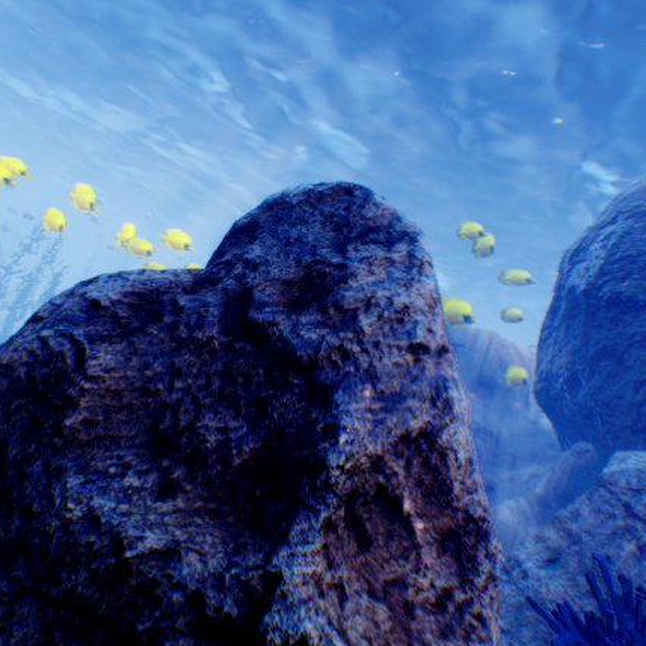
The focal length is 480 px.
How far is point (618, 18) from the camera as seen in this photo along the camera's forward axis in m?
9.30

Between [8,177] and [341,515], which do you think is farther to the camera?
[8,177]

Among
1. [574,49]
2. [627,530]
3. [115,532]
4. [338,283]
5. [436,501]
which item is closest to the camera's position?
[115,532]

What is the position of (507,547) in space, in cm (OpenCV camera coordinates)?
(206, 250, 611)

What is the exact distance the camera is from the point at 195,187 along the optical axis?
31391 mm

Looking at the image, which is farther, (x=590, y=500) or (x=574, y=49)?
(x=574, y=49)

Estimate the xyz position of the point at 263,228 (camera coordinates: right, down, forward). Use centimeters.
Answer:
(-31, -48, 236)

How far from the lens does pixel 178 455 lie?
171 cm

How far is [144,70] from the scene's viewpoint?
17.7 meters

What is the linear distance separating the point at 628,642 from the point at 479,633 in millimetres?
2125

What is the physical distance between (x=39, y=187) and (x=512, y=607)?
68.8m

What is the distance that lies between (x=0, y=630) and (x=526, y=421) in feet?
30.9

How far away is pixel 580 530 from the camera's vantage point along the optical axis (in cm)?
429

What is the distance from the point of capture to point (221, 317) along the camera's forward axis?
76.0 inches

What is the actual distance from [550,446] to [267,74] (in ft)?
43.6

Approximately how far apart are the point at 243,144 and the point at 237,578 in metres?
22.3

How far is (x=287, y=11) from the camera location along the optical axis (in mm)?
11899

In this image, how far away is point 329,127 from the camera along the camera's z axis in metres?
17.2

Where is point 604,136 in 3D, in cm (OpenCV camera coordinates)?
(729, -495, 1285)

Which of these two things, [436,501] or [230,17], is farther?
[230,17]

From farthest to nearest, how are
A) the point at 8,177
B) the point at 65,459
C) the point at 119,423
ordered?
1. the point at 8,177
2. the point at 119,423
3. the point at 65,459

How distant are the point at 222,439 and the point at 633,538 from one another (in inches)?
150

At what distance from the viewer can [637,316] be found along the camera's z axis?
18.2 feet
